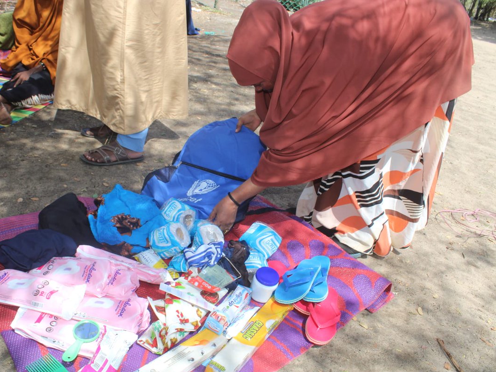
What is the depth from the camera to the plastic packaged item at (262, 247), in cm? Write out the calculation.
Edge pixels: (277, 232), (246, 269)
True size across the line of sight: about 27.9 cm
Size in the image = sqrt((277 - 246)^2 + (269 - 232)^2) = 48 px
Focal length: about 420 px
Depth = focal length * true size / size in the image = 420 * 27.9 / 48 = 244.1 cm
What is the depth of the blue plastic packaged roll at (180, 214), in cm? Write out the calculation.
Edge pixels: (162, 205), (194, 221)
True size across the line of sight: about 21.1 cm
Size in the image = sqrt((194 - 162)^2 + (221 - 205)^2) = 36 px
Depth = focal length * true size / size in the image = 420 * 21.1 / 36 = 246.2 cm
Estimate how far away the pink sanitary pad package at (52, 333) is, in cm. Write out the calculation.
Edge pixels: (11, 323), (99, 342)
True size across the line of sight: about 38.8 cm
Size in the image = sqrt((99 - 11)^2 + (342 - 323)^2) = 90 px
Depth = focal length * true size / size in the image = 420 * 38.8 / 90 = 181.1 cm
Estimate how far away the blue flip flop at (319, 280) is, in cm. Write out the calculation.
Edge pixels: (314, 256), (314, 302)
True size across the line of sight: about 23.8 cm
Size in the image = 302 - 256 = 46 px
Depth = focal length * true size / size in the image = 420 * 23.8 / 46 = 217.3 cm
